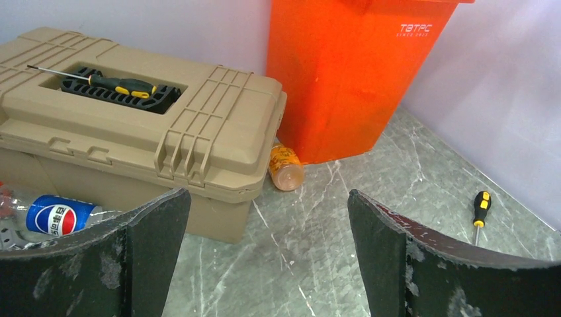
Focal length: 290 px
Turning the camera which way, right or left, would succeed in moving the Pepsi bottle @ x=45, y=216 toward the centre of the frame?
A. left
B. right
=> A
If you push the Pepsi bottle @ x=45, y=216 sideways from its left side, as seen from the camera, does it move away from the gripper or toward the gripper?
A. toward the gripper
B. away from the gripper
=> A
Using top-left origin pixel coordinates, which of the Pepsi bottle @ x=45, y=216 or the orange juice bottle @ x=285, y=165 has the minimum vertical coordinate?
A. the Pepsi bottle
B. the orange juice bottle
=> B
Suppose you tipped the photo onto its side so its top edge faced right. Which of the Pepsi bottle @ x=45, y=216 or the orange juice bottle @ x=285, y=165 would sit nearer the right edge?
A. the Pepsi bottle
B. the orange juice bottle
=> B
